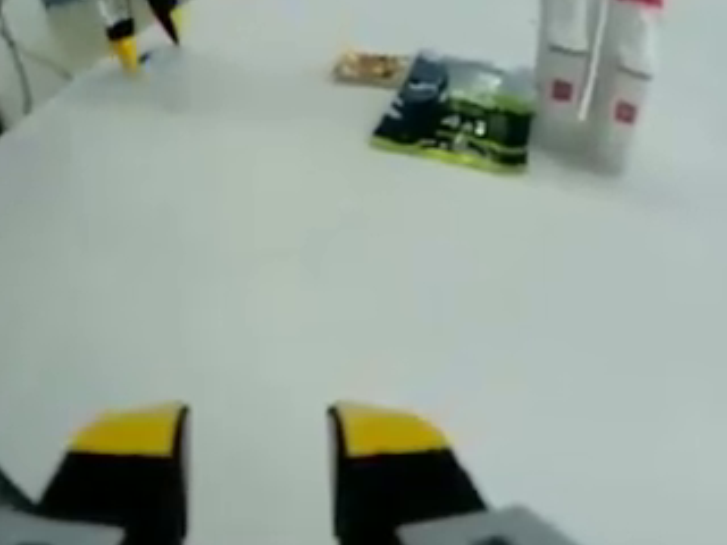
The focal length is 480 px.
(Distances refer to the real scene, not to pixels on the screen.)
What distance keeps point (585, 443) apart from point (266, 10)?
590 mm

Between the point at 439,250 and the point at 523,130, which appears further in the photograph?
the point at 523,130

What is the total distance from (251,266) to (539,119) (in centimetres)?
23.0

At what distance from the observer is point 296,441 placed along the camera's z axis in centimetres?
20.6

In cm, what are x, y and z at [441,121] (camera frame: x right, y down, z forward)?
(6.4, -11.4, 35.4)

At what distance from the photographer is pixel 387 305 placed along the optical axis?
25.3 centimetres

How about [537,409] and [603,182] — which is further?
[603,182]

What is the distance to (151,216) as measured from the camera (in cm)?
29.9

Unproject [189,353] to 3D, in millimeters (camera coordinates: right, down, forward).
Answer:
(-88, 44, 234)

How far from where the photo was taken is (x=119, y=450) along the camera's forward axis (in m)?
0.086

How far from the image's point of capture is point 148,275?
26.6cm

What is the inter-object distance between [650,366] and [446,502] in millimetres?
198

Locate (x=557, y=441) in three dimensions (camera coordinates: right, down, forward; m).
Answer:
(0.093, 0.081, 0.202)

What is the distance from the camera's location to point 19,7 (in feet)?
4.222

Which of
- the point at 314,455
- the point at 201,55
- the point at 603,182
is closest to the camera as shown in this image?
the point at 314,455

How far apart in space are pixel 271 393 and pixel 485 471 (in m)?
0.106

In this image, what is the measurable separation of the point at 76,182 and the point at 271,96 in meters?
0.186

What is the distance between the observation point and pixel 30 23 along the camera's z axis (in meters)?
1.369

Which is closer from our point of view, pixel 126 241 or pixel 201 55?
pixel 126 241

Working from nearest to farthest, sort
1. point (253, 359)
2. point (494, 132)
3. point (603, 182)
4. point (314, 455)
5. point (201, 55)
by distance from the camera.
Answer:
point (314, 455) < point (253, 359) < point (603, 182) < point (494, 132) < point (201, 55)

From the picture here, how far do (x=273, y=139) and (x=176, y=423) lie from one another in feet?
0.951

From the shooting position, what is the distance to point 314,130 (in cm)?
35.7

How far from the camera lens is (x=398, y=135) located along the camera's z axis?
0.344 meters
